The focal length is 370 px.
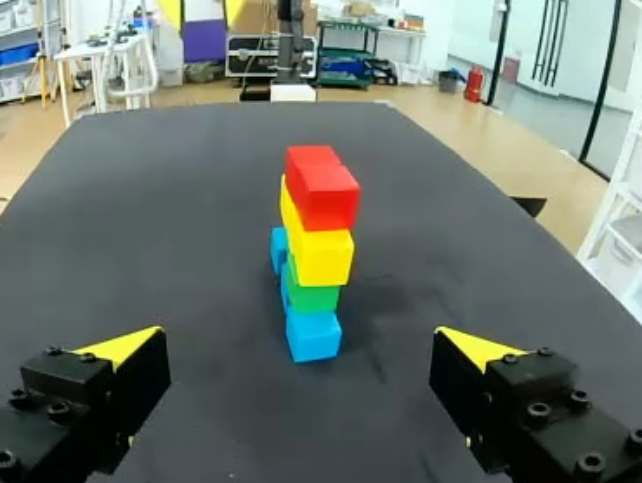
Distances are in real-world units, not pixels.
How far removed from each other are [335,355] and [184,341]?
0.355ft

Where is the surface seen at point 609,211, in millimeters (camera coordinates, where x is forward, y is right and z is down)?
(1169, 1196, -90)

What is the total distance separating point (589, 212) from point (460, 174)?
238.6 centimetres

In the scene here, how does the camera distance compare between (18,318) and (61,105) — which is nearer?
(18,318)

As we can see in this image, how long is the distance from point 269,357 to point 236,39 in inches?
149.32

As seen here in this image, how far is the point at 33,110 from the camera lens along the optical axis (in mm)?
2833

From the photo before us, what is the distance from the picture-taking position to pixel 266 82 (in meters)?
3.514

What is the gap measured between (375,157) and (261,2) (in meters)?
3.592

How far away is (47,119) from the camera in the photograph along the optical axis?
2621mm

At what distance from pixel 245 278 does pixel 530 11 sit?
4511 millimetres

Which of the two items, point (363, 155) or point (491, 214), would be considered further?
point (363, 155)

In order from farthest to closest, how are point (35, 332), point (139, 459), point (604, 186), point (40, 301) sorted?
point (604, 186)
point (40, 301)
point (35, 332)
point (139, 459)

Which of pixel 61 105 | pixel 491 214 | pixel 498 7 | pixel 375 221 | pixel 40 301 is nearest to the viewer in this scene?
pixel 40 301

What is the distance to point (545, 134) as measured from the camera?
339.1cm

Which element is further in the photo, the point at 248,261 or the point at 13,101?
the point at 13,101

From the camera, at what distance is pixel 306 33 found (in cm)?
342.1

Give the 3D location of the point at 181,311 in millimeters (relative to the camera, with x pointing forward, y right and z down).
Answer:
(268, -108, 56)

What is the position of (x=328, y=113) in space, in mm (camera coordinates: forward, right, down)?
(678, 16, -245)

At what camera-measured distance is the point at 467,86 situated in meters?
4.199

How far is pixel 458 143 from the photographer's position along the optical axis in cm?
288.4

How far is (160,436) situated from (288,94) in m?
2.522

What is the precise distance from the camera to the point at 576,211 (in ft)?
7.063

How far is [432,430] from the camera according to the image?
0.676ft
